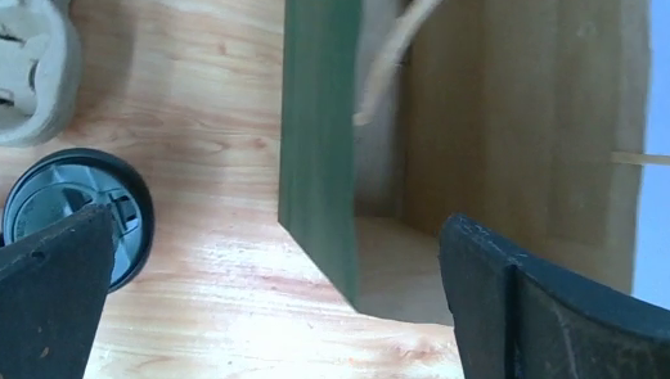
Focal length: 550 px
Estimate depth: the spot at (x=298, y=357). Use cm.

About 47.4 centimeters.

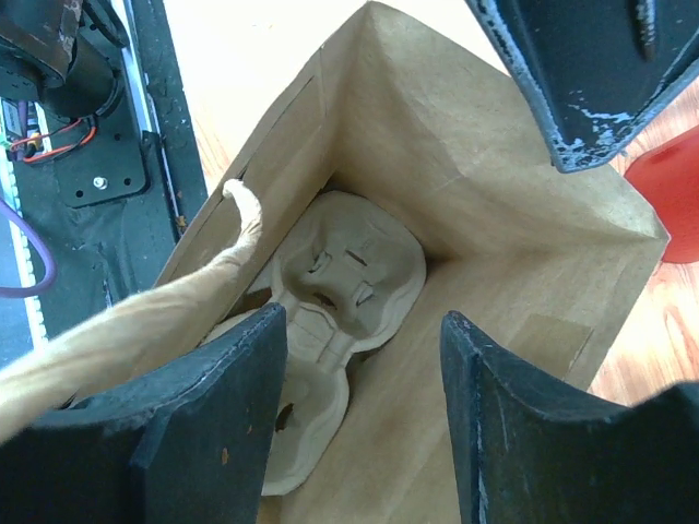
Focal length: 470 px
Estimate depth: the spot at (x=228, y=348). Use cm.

About 10.6 centimeters.

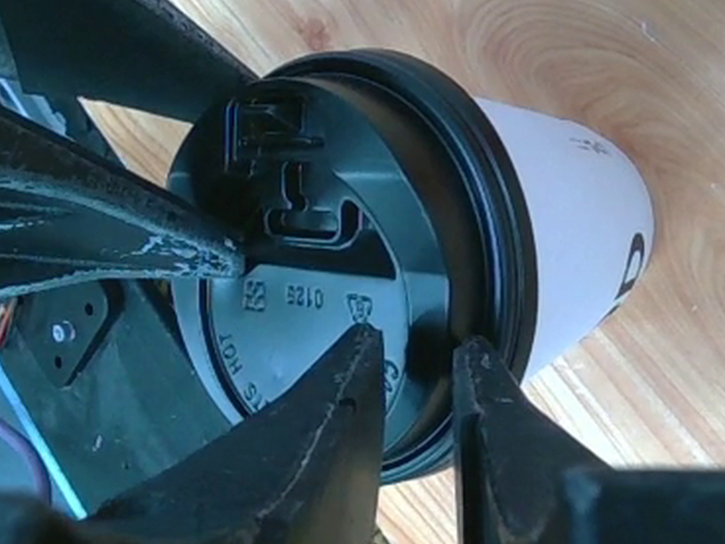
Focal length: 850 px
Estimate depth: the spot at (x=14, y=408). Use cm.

About 46.9 centimeters.

